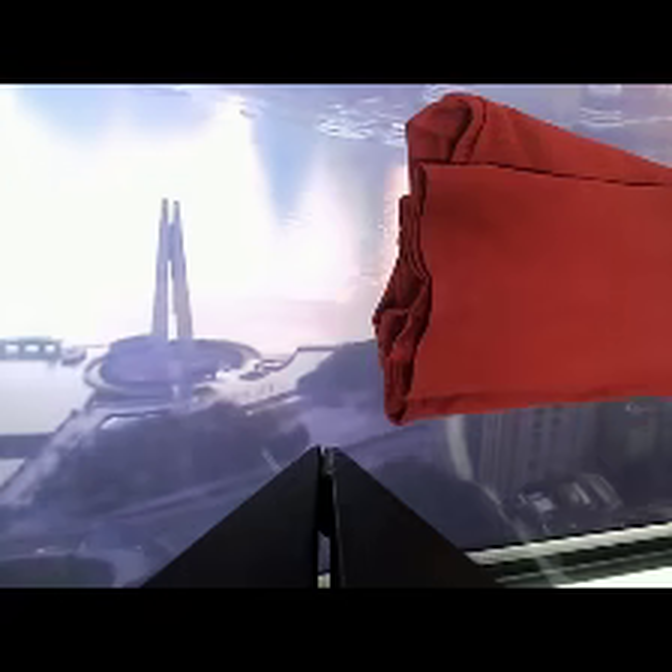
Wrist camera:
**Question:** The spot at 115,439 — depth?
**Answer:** 0.45 m

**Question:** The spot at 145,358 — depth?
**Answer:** 0.45 m

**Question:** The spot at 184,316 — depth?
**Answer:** 0.45 m

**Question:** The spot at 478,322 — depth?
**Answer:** 0.46 m

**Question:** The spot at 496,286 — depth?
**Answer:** 0.45 m

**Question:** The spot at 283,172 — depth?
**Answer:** 0.44 m

